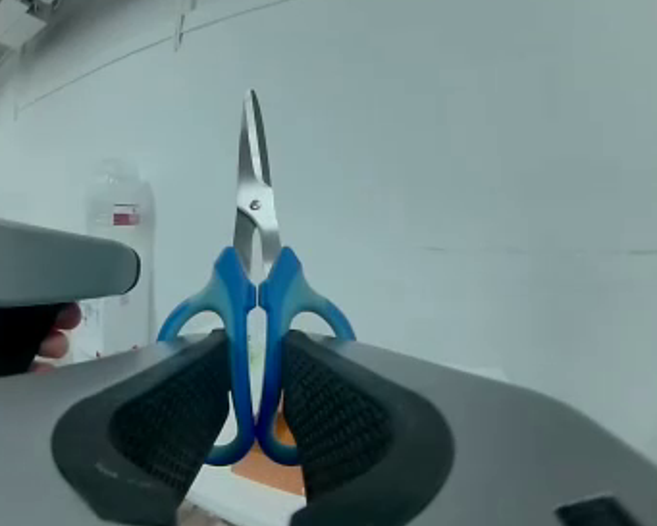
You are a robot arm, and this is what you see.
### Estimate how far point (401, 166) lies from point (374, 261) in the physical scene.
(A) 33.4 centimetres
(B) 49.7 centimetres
(A)

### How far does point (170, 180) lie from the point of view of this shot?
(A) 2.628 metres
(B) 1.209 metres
(B)

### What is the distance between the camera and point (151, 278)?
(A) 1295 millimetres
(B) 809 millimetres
(A)

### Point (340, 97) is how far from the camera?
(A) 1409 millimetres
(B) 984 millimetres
(B)

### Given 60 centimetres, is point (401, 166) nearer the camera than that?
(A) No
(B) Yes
(A)

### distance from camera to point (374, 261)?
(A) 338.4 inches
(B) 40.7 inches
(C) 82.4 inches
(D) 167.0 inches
(B)

